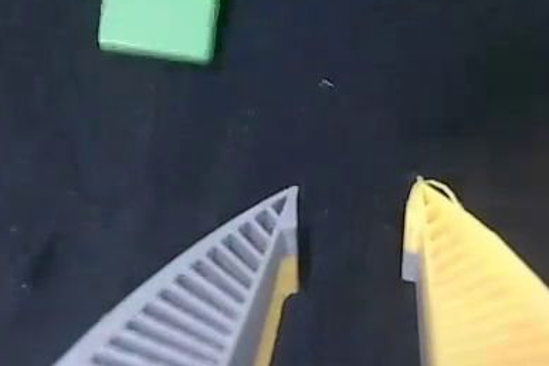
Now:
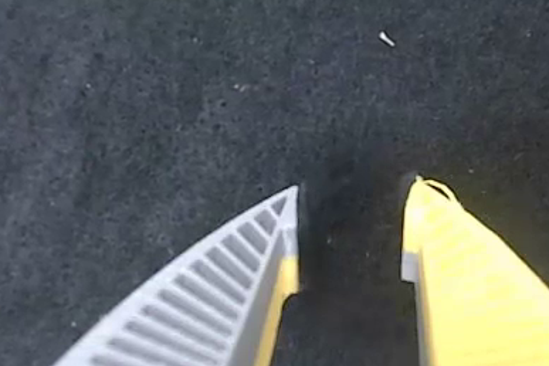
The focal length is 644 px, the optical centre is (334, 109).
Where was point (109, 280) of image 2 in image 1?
hidden
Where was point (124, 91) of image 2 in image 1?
[177, 145]
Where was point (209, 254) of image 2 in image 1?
on the gripper
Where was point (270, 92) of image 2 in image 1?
[261, 130]
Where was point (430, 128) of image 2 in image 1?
[361, 135]
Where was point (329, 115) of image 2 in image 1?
[299, 138]
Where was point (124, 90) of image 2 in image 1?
[177, 144]
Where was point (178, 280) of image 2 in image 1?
on the gripper
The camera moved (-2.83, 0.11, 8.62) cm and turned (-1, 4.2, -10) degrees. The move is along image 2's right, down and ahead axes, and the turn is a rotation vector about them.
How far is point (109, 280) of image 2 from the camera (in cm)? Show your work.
Same point in image 1: hidden, so can't triangulate
Estimated depth: about 13.4 cm
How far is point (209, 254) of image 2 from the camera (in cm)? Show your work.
Same point in image 1: it moves with the camera, so can't triangulate
Estimated depth: about 10.8 cm
